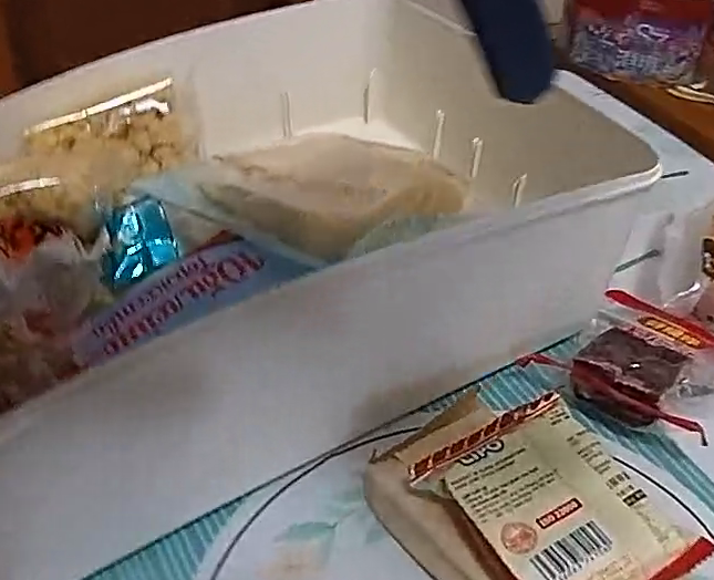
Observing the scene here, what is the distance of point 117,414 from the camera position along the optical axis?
0.580 ft

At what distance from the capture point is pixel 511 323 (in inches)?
9.85

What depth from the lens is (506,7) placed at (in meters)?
0.14

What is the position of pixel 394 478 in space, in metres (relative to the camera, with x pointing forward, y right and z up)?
(0.221, 0.012, -0.063)

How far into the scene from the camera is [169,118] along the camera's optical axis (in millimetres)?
350

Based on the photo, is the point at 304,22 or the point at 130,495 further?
the point at 304,22

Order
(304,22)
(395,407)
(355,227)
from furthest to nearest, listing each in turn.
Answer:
1. (304,22)
2. (355,227)
3. (395,407)

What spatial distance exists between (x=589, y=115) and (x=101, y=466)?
0.23 m

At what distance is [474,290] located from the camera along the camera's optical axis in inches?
8.80

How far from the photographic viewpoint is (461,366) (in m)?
0.25

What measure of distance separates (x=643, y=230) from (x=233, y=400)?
252mm

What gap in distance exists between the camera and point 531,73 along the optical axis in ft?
0.51

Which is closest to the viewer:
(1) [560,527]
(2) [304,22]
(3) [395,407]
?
(1) [560,527]

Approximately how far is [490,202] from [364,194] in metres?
0.09

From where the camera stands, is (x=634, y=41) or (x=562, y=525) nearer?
(x=562, y=525)

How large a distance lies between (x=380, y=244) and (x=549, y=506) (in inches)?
5.02

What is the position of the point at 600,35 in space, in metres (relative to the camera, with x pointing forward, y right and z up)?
(0.922, 0.332, 0.394)

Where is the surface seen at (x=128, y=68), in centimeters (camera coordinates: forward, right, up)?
(34.9, -13.1, 12.6)

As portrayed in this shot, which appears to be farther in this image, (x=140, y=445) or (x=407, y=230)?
(x=407, y=230)

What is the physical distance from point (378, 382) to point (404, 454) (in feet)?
0.09

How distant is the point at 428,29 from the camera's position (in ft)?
1.19

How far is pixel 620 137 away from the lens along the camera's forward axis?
0.844 feet

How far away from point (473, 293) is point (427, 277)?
2.6 centimetres
